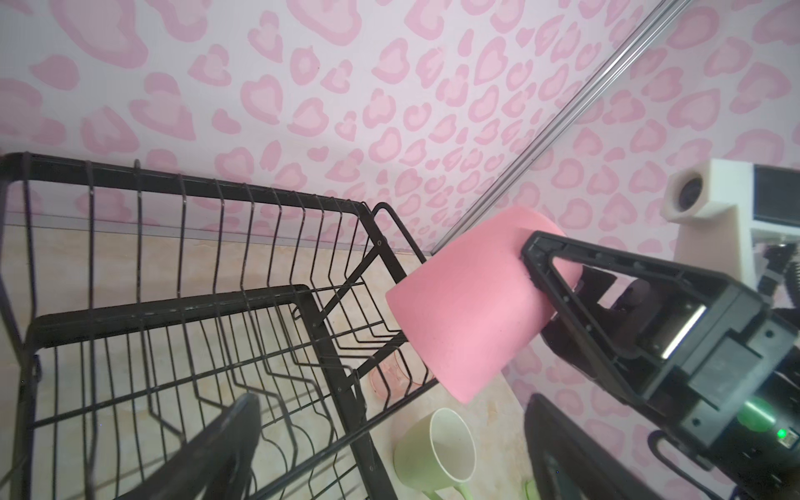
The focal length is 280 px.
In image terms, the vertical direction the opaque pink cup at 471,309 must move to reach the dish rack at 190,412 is down.
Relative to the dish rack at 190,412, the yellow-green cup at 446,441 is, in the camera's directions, 31.8 centimetres to the right, 10.0 centimetres down and 10.6 centimetres forward.
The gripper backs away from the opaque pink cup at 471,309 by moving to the left.
